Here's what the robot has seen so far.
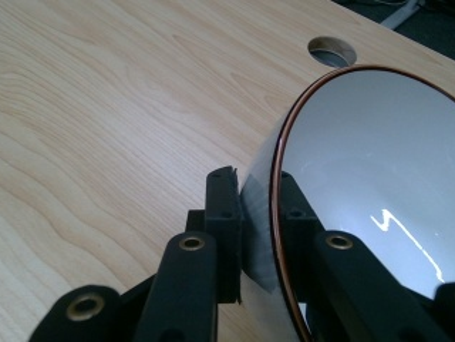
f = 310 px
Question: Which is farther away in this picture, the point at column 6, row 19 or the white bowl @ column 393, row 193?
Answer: point at column 6, row 19

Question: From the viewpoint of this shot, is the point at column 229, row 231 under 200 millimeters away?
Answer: yes

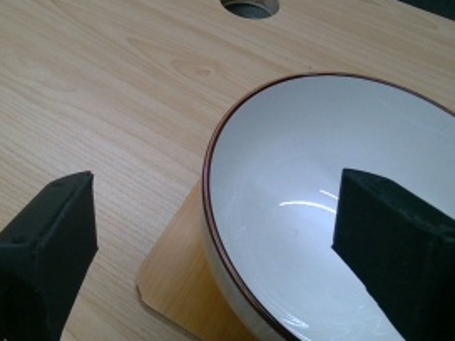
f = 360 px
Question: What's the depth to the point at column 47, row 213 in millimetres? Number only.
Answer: 71

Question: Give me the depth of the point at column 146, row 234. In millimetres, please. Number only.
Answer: 175

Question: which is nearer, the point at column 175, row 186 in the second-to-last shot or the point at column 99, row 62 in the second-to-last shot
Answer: point at column 175, row 186 in the second-to-last shot

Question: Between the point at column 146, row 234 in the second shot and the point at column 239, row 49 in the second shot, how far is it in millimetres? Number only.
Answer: 155

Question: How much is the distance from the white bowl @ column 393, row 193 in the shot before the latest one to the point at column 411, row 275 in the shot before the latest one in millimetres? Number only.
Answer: 43

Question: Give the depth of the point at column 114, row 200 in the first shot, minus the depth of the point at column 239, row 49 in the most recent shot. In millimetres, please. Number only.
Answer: -64

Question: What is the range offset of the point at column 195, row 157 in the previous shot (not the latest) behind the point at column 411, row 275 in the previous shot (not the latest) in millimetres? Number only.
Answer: 65

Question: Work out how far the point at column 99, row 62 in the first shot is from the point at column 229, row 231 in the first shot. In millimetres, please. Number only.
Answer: 248

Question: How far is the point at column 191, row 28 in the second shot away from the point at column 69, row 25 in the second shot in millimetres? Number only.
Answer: 89

